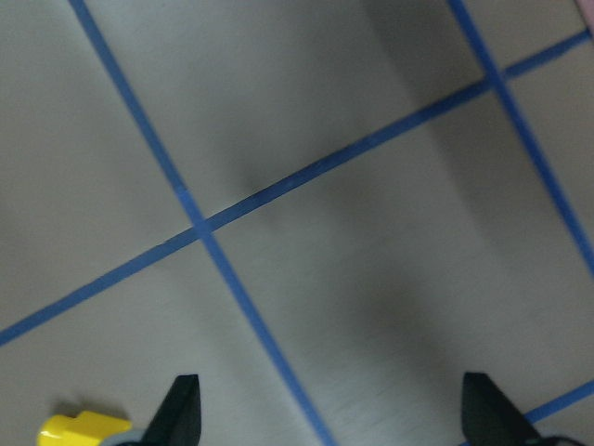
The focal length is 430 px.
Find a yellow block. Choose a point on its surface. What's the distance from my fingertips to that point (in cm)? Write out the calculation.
Where the fingertips would meet: pixel (332, 378), depth: about 16.0 cm
Yellow block: pixel (83, 429), depth: about 30.7 cm
Ahead = object depth - fingertip depth = 30.7 - 16.0 = 14.7 cm
Right of the fingertips: about -16.8 cm
Down from the fingertips: about 9.0 cm
Distance = sqrt(ahead^2 + right^2 + down^2) = sqrt(14.7^2 + (-16.8)^2 + 9.0^2) = 24.1 cm
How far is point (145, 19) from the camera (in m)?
0.293
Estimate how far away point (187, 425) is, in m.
0.129
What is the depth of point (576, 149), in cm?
30.0
